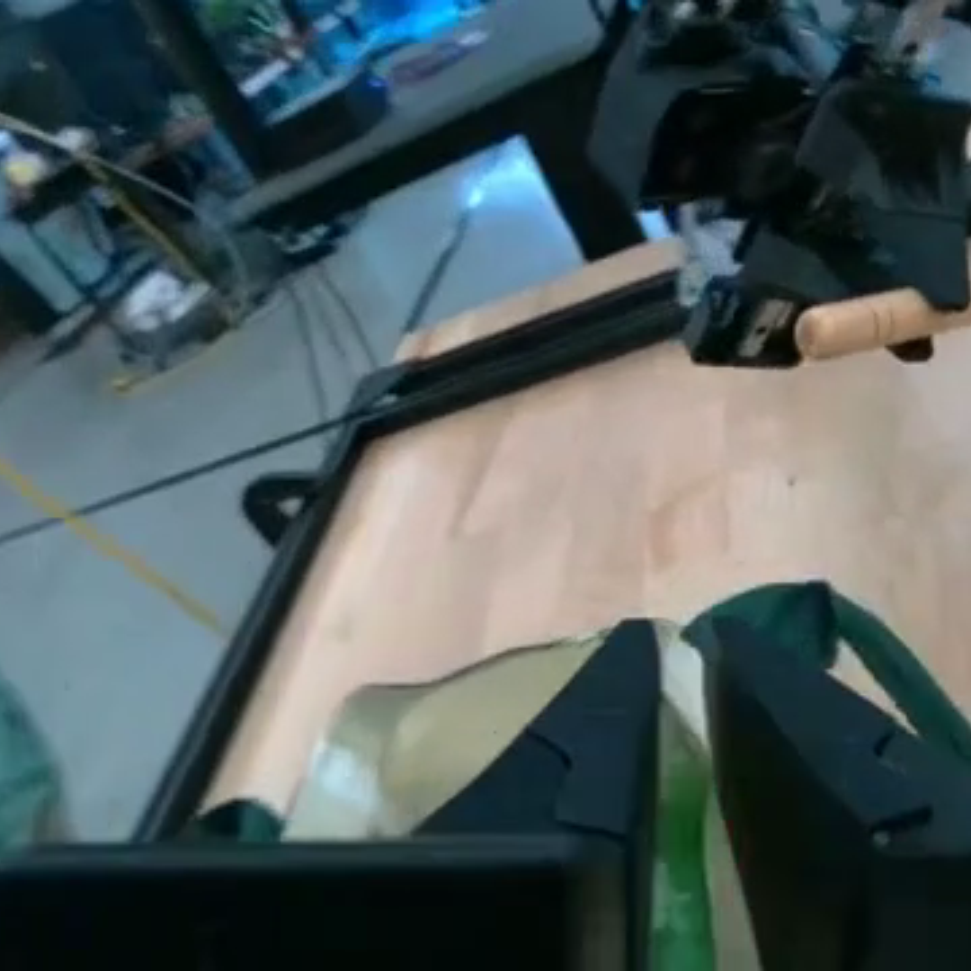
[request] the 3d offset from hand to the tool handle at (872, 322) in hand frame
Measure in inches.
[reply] right: 2.9 inches, then up: 0.6 inches, then forward: 6.4 inches
